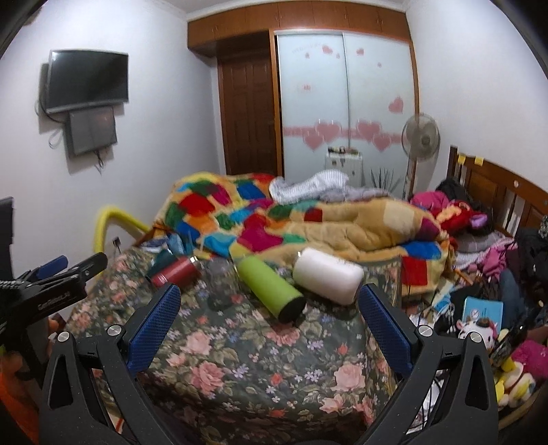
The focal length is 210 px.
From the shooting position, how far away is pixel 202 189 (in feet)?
3.405

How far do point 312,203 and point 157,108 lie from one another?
1.744 m

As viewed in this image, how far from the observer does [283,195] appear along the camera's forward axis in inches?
45.03

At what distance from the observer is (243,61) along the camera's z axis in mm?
2288

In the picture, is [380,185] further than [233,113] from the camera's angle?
No

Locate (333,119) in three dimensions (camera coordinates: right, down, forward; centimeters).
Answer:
(68.5, -110.9, 192.8)

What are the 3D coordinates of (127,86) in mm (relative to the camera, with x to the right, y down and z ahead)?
(-1076, -1081, 1091)

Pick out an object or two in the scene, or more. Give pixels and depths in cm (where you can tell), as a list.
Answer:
- fan (420, 140): 132.6 cm
- wooden headboard (497, 192)
- red cup (176, 272): 46.0 cm
- rumpled patchwork quilt (308, 219): 90.2 cm

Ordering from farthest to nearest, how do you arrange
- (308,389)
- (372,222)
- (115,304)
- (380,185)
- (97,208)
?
(380,185), (97,208), (372,222), (115,304), (308,389)

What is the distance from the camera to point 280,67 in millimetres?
1785

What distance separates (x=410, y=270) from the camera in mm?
555

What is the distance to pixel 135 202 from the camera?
4.957 feet

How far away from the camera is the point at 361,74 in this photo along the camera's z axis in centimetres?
160.7

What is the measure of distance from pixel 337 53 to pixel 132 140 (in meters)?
2.139

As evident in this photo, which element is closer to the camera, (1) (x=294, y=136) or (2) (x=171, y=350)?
(2) (x=171, y=350)

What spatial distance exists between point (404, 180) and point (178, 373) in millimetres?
2491

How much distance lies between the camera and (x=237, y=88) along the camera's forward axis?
2493 mm

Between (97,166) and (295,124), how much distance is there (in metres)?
1.896
